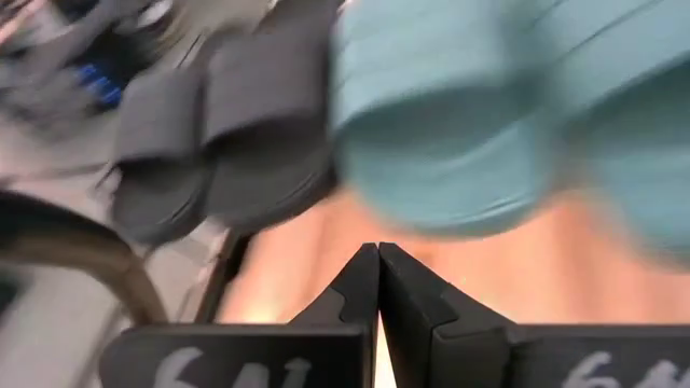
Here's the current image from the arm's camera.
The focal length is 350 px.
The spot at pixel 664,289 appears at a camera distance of 24.1 centimetres.
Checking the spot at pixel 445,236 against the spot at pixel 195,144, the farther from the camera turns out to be the spot at pixel 195,144.
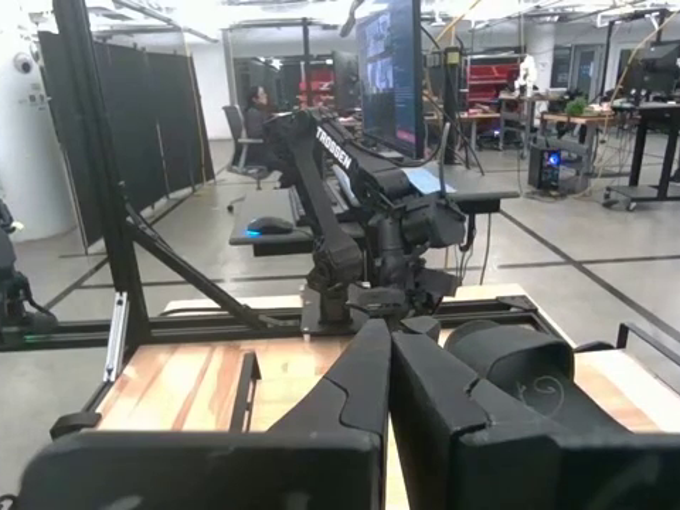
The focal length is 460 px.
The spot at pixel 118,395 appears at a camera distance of 70.2 centimetres.
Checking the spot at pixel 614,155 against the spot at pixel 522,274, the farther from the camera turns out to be the spot at pixel 614,155.
